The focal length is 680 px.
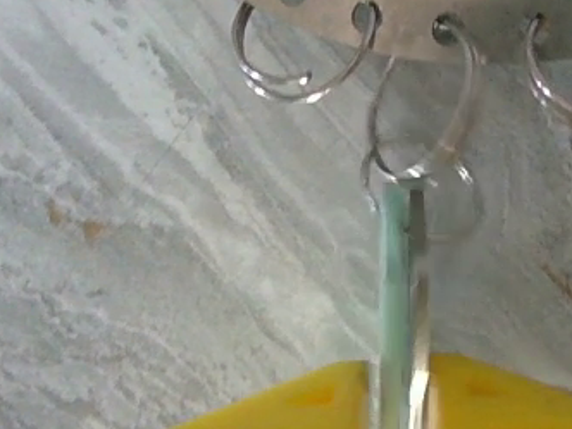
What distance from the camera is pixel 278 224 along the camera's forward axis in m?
0.112

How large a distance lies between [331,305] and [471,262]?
0.080ft

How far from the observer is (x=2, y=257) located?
133 mm

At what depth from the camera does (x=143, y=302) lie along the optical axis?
12.5 cm

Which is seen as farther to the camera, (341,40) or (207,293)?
(207,293)

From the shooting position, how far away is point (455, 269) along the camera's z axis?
103mm

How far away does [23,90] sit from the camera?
122mm

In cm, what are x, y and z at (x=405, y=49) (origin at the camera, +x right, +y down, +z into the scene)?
(1.8, -2.4, 9.6)

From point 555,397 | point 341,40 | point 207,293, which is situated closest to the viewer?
point 555,397

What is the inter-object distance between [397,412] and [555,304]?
0.095 feet

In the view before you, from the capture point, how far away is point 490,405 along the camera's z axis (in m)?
0.076

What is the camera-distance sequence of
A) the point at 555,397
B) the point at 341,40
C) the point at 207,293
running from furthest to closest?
the point at 207,293
the point at 341,40
the point at 555,397

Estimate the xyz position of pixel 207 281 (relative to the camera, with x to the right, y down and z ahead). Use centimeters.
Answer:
(-1.3, 1.1, 11.9)

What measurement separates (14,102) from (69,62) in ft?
0.044

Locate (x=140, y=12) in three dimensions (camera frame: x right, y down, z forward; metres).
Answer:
(-0.023, -0.033, 0.111)

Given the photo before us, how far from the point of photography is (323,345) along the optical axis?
0.115 metres

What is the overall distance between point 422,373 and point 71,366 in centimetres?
7.1

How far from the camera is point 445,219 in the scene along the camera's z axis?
0.102 metres

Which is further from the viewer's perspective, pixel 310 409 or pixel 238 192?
pixel 238 192

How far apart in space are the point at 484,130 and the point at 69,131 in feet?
0.232

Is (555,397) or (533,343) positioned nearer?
(555,397)

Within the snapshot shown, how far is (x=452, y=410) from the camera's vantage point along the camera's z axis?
0.076 m
